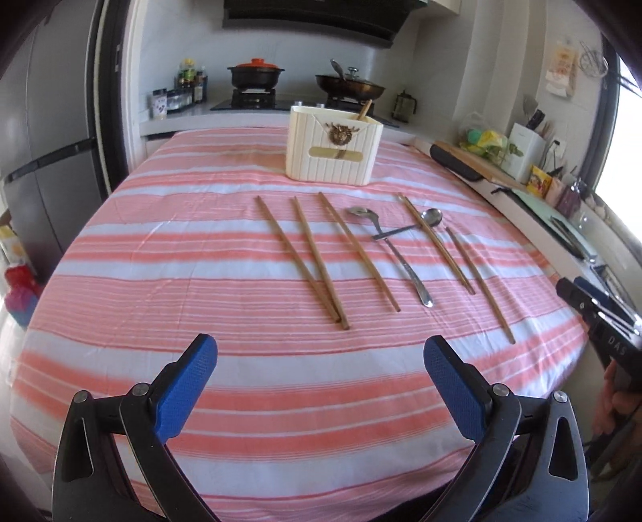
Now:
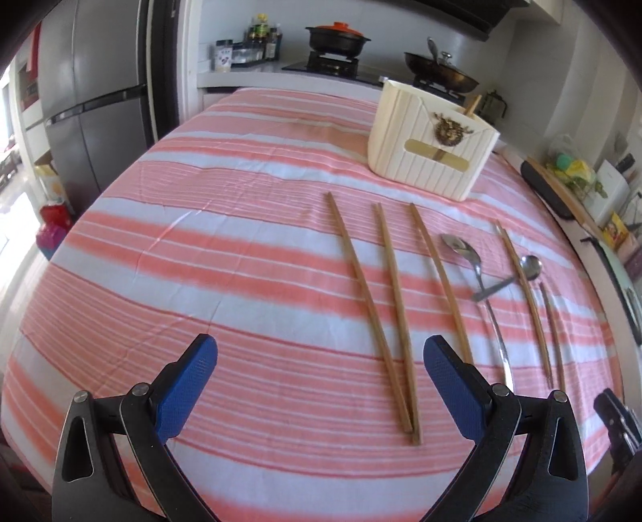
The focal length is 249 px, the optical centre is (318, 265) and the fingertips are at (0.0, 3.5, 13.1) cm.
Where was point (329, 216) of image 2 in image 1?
[260, 210]
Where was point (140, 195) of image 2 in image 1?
[120, 219]
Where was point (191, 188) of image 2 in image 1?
[158, 209]
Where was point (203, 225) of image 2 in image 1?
[174, 229]
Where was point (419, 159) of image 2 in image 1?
[322, 160]
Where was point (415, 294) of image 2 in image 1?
[326, 244]
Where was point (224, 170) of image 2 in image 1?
[180, 194]
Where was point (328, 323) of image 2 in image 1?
[267, 266]
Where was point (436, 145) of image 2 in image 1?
[333, 147]
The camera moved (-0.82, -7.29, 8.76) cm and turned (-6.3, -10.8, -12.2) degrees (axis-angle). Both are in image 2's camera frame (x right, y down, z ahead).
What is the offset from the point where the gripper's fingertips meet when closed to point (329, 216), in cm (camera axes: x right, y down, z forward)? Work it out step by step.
Same point in image 1: (260, 210)
Lens distortion: too large to triangulate
Depth ≈ 23.9 cm
Right of the camera = (x - centre x) · depth / focal length = (329 - 318) · 23.9 / 249 = 1.1 cm
Down from the camera = (y - centre y) · depth / focal length = (216 - 265) · 23.9 / 249 = -4.7 cm
Offset = (right, down, depth) - fingertips = (1.1, -4.7, 23.9) - (0.0, 3.5, 13.1) = (1.1, -8.2, 10.8) cm
Between the fingers? no
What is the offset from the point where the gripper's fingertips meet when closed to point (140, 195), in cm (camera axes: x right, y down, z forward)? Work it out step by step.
Same point in image 1: (120, 219)
Lens distortion: too large to triangulate
Depth ≈ 21.9 cm
Right of the camera ≈ -20.2 cm
Down from the camera ≈ -8.0 cm
Offset = (right, down, depth) - fingertips = (-20.2, -8.0, 21.9) - (0.0, 3.5, 13.1) = (-20.2, -11.5, 8.8) cm
Between the fingers? no
